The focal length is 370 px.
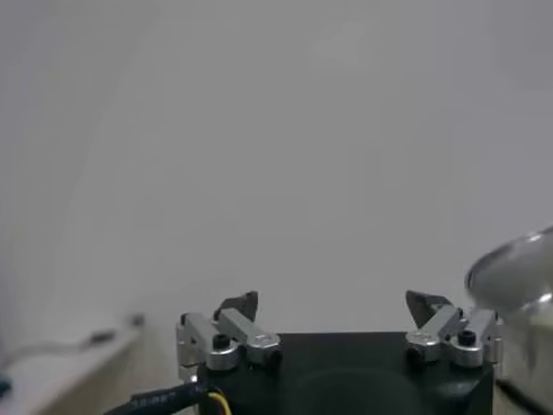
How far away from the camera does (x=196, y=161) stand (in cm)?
64.5

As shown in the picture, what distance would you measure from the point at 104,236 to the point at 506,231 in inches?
26.74

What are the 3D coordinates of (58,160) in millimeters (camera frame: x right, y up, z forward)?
(-382, 82, 688)

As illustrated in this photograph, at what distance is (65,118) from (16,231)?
0.221m

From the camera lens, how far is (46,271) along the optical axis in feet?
2.287

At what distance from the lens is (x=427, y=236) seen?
23.06 inches

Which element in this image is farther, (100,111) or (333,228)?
(100,111)

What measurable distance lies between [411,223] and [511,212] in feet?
0.524

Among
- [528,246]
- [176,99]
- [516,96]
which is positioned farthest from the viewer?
[176,99]

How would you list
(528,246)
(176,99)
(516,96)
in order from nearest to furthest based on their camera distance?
(528,246), (516,96), (176,99)

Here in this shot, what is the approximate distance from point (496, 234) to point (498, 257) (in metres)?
0.222

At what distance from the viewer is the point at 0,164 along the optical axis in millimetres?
705

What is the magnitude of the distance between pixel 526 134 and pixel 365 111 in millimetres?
256

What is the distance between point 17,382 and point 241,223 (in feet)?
1.243

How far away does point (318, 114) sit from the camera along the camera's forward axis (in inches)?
23.91

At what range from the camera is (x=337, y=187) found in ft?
1.991

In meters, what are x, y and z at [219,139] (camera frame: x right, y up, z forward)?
(-0.095, 0.114, 0.638)

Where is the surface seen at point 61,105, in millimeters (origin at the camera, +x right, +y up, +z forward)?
(-373, 178, 684)

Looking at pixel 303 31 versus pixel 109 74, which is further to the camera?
pixel 109 74

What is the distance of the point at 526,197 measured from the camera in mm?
550

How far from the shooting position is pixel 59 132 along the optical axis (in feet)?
2.251

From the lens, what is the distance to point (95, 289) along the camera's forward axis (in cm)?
68.2
